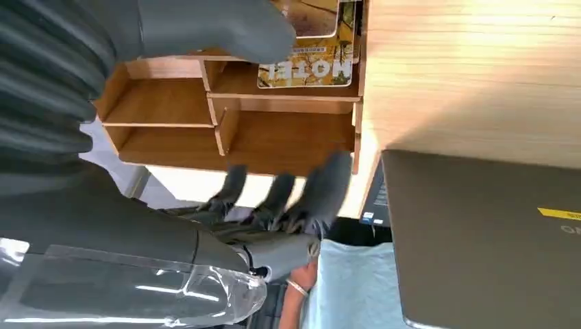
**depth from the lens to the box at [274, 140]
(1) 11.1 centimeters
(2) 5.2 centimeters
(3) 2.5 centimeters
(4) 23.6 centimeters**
4

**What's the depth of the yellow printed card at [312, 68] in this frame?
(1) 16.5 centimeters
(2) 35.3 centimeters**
1

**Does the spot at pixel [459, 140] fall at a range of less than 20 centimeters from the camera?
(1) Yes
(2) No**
2

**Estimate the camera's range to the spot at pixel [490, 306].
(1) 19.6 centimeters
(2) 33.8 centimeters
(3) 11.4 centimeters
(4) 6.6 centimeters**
1

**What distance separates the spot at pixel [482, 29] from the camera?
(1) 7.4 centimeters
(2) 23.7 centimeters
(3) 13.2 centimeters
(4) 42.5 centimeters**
2

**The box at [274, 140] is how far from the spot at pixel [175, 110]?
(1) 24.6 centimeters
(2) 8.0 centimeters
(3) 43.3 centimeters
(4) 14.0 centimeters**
2

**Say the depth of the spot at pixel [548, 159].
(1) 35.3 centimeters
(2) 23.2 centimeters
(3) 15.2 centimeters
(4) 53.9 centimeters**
1

